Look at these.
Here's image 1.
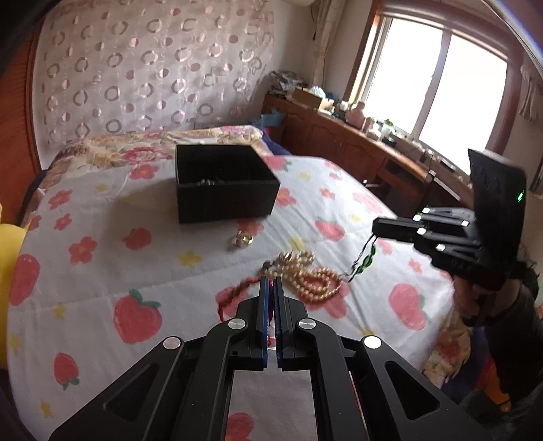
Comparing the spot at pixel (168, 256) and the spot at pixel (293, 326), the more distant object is the spot at pixel (168, 256).
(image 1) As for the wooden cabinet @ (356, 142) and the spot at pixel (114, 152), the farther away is the wooden cabinet @ (356, 142).
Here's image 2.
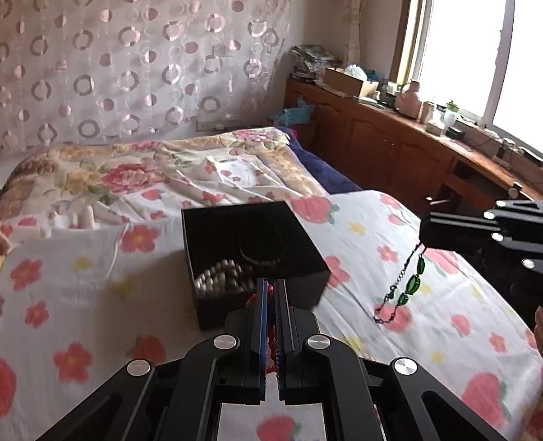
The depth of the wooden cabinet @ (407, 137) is one thousand three hundred forty-six millimetres.
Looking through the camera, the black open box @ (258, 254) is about three hundred twenty-nine millimetres away.
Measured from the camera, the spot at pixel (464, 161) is one thousand seventy-seven millimetres away.
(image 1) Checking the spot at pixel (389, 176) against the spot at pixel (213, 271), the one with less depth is the spot at pixel (213, 271).
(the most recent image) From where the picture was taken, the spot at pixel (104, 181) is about nine hundred ten millimetres away.
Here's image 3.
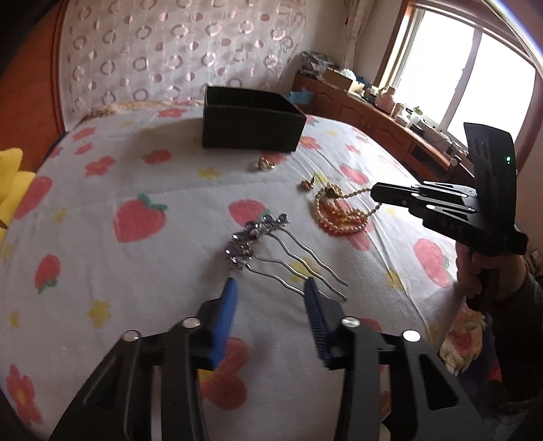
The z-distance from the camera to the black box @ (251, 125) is two hundred twenty-seven millimetres.
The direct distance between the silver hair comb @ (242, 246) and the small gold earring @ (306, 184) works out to one hundred thirteen millimetres.
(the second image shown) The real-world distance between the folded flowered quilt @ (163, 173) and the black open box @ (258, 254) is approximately eight hundred thirty millimetres.
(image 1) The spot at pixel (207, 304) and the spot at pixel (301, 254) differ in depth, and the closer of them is the spot at pixel (207, 304).
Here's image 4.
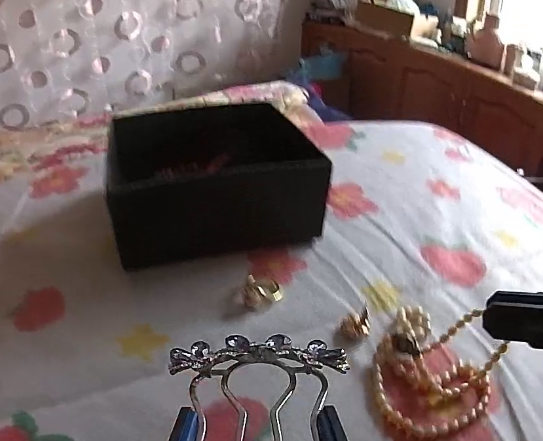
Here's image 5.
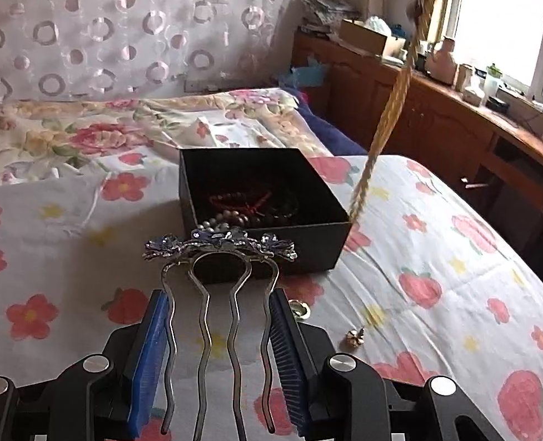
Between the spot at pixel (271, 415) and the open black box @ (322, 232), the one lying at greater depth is the open black box @ (322, 232).
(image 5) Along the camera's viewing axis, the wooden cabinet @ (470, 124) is one thousand two hundred thirty-six millimetres out.
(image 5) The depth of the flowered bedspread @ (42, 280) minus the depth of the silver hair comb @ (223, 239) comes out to ninety-eight millimetres.
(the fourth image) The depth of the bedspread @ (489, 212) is three hundred twenty-three millimetres.
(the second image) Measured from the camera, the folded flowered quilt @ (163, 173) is one thousand seventeen millimetres away.
